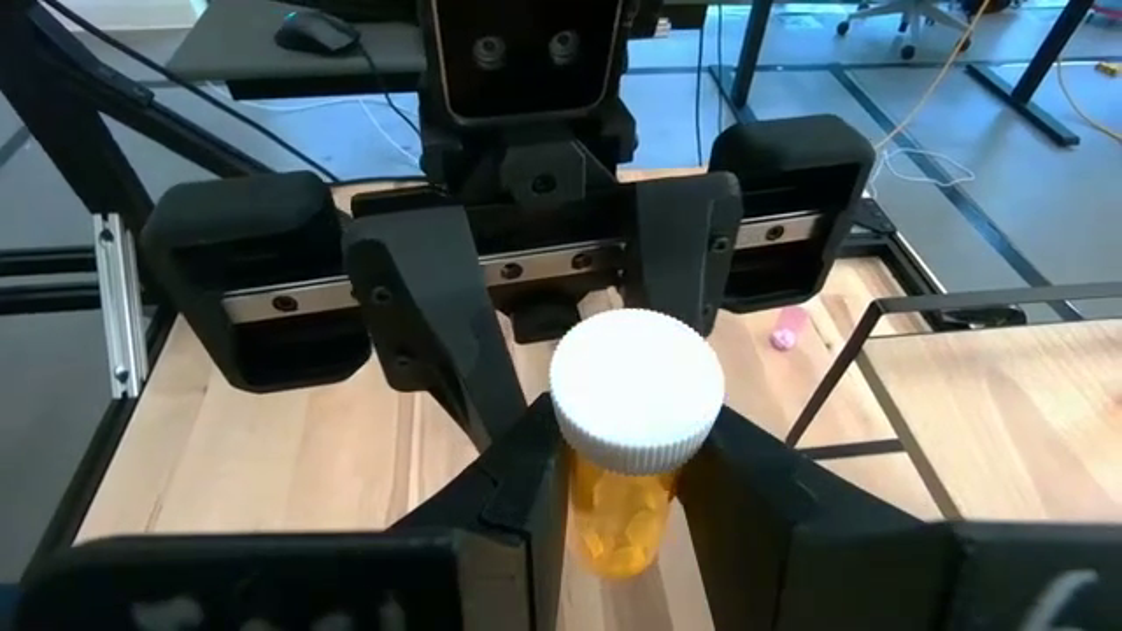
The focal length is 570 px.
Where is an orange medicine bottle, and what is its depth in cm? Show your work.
Pixel: (637, 377)
Opposite edges: (569, 450), (708, 432)
Span in pixels = √((708 - 569)² + (450 - 432)²) = 140 px
Real span ≈ 2.0 cm
Distance = focal length × real span / span in pixels = 570 × 2.0 / 140 = 8.1 cm
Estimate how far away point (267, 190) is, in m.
0.14
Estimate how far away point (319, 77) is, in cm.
75.8
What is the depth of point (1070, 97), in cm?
270.3
